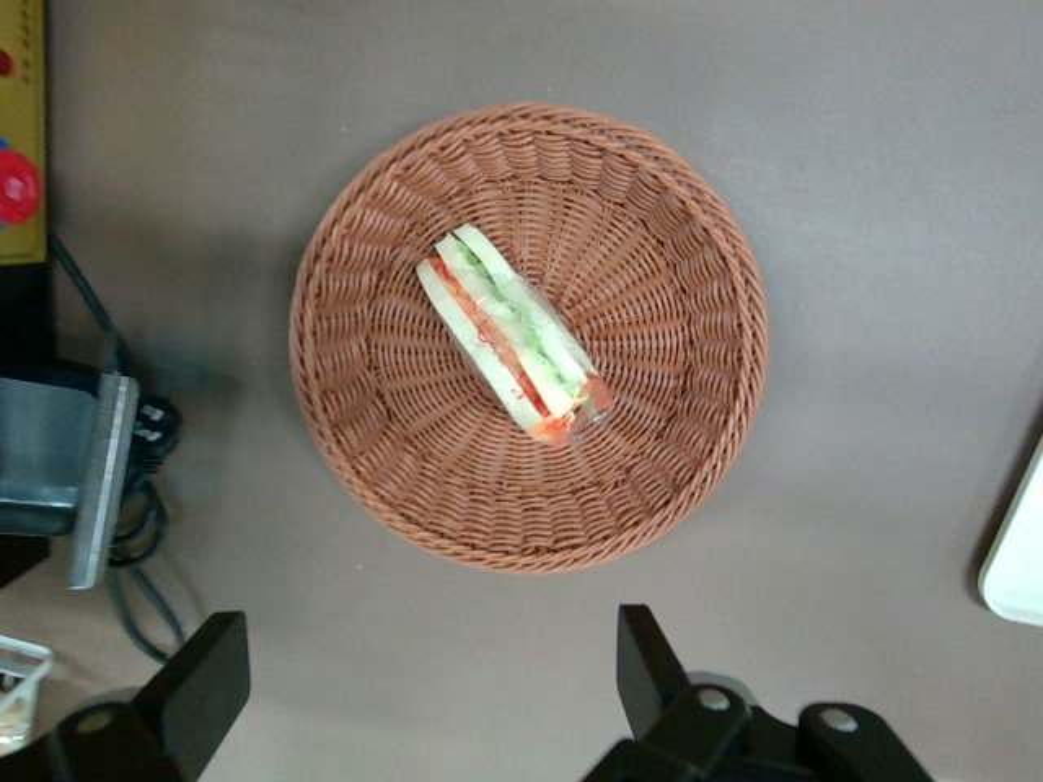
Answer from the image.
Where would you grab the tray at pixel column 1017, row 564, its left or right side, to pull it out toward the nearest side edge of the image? right
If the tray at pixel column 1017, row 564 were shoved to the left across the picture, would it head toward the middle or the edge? the middle
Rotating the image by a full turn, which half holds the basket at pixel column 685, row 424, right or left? right
